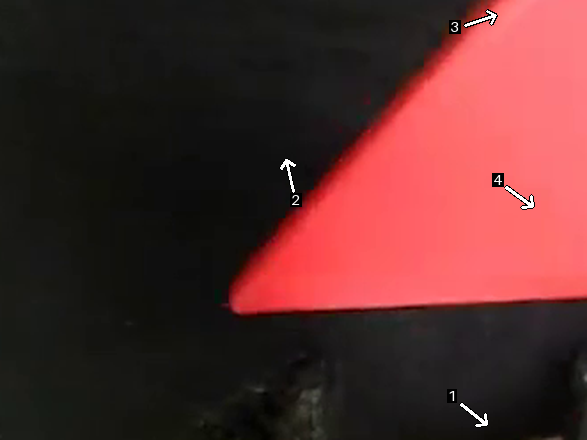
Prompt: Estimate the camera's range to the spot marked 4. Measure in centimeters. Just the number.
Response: 10

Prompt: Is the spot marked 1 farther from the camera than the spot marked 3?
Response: Yep.

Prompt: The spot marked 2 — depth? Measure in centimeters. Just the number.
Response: 11

